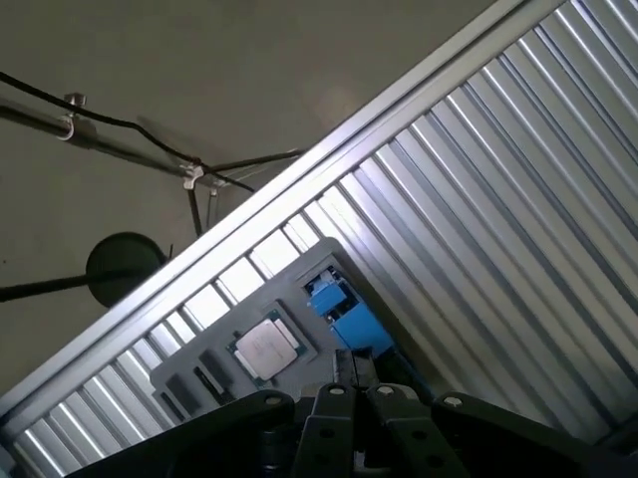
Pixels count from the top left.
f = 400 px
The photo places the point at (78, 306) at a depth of 117.1 centimetres.
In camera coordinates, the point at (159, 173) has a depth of 117.2 centimetres.
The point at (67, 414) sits 35.1 centimetres from the camera.
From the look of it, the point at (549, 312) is 34.8 centimetres from the camera.
